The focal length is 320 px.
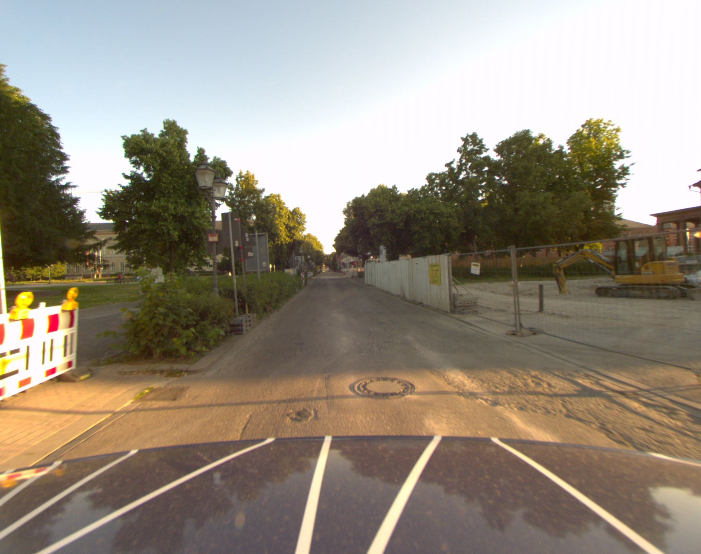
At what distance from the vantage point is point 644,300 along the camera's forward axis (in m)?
13.5

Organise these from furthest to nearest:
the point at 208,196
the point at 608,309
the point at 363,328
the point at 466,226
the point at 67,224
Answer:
the point at 466,226
the point at 67,224
the point at 608,309
the point at 363,328
the point at 208,196

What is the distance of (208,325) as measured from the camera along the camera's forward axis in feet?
20.6

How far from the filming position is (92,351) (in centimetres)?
652

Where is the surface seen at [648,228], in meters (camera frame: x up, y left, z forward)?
(11.65, -71.34, 83.13)

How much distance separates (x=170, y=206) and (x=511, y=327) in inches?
813

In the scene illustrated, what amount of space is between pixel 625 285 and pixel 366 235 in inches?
1001

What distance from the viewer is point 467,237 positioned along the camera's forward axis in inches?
1469

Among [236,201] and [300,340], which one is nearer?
[300,340]

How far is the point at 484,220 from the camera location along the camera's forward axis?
3356 cm

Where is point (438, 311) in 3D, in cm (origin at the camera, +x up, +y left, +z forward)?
(-125, -317, 1210)

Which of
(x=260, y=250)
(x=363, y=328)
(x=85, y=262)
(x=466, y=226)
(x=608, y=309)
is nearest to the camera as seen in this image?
(x=363, y=328)

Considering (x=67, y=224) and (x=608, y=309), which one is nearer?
(x=608, y=309)

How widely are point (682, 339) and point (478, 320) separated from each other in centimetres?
409

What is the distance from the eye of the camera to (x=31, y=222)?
17.0 meters

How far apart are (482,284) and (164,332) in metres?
25.7

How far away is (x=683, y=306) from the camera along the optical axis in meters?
11.7

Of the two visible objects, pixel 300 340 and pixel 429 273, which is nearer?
pixel 300 340

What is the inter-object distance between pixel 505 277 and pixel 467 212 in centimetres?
756

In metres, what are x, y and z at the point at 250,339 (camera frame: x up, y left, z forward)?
(-1.60, 2.57, 8.11)

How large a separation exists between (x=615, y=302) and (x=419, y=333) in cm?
1023

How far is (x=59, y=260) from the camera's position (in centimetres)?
2061

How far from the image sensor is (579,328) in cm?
826
